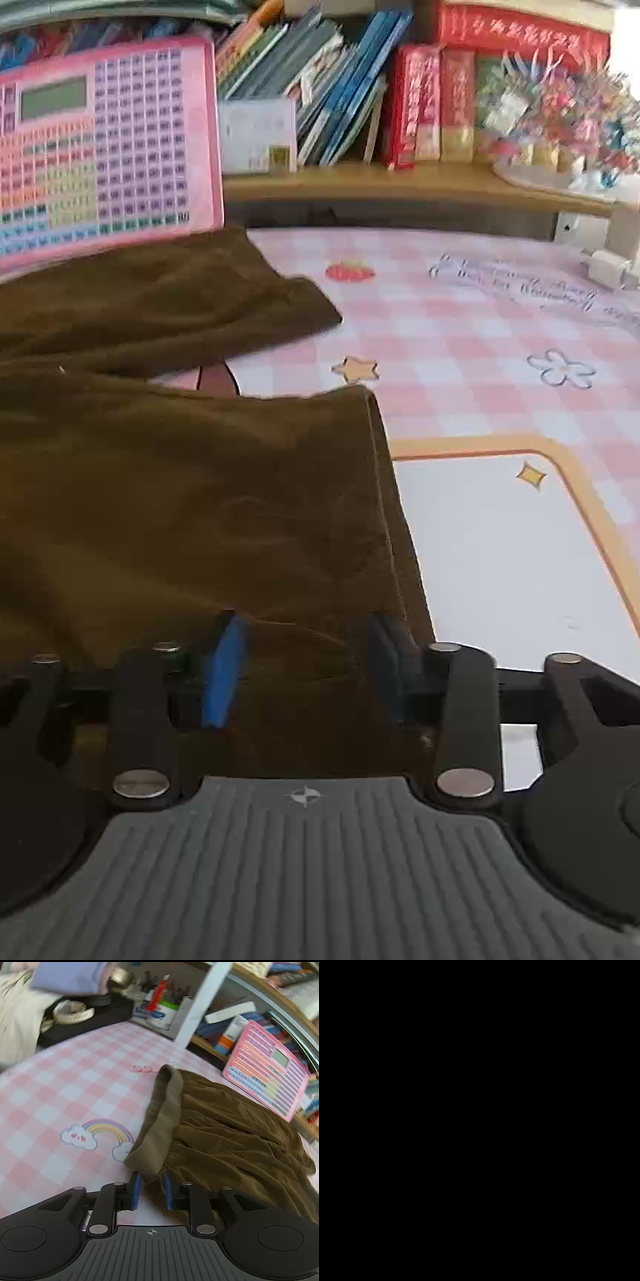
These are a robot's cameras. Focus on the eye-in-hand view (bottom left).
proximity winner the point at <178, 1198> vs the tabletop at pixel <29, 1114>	the point at <178, 1198>
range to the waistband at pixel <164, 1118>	0.22 m
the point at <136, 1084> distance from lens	0.29 m
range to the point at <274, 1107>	0.51 m
